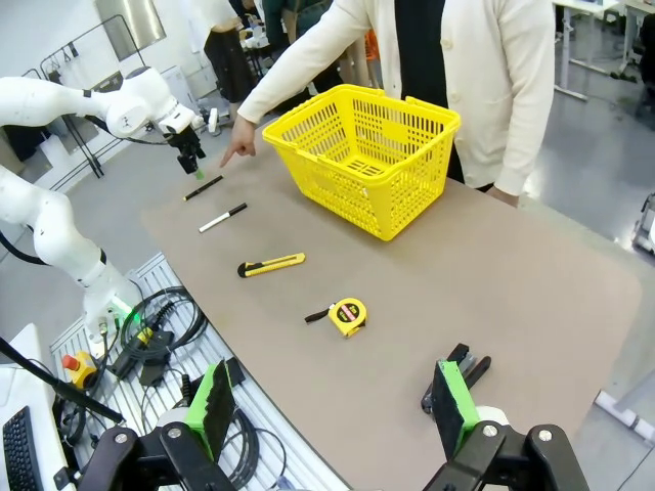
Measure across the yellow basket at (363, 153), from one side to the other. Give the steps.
Actual span ≈ 27.8 cm
Edge pixels: (325, 207), (389, 98)
Span in pixels = √((389 − 325)² + (207 − 98)²) = 126 px
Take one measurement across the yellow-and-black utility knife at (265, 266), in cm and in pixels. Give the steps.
Actual span ≈ 14.4 cm
Edge pixels: (237, 271), (305, 260)
Span in pixels = √((305 − 237)² + (271 − 260)²) = 69 px
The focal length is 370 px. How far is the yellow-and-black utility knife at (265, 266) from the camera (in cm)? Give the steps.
Depth = focal length × actual span ÷ span in pixels = 370 × 14.4 ÷ 69 = 77.2 cm
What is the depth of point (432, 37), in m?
0.666
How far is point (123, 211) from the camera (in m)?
2.833
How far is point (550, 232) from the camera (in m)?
0.639
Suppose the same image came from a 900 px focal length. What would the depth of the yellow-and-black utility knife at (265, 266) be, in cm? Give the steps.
Depth = focal length × actual span ÷ span in pixels = 900 × 14.4 ÷ 69 = 187.8 cm
